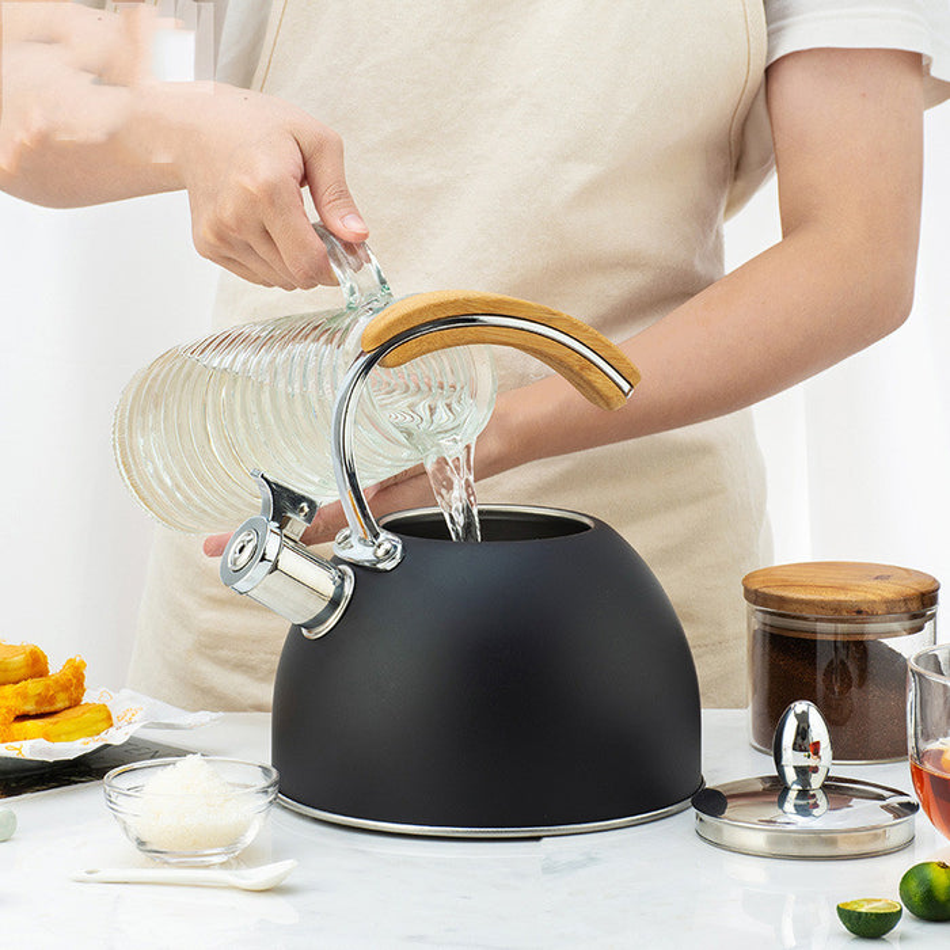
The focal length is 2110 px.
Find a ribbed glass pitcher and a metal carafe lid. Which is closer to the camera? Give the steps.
Ribbed glass pitcher: pixel (287, 407), depth ~ 112.1 cm
Metal carafe lid: pixel (804, 804), depth ~ 98.6 cm
Depths: 98.6 < 112.1
Closer to the camera: metal carafe lid
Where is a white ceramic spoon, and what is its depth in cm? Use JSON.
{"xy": [192, 877], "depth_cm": 92.2}
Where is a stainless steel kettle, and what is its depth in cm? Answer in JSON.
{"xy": [474, 634], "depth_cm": 97.7}
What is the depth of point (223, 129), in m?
1.187
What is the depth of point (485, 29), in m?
1.437
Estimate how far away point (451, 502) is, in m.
1.109
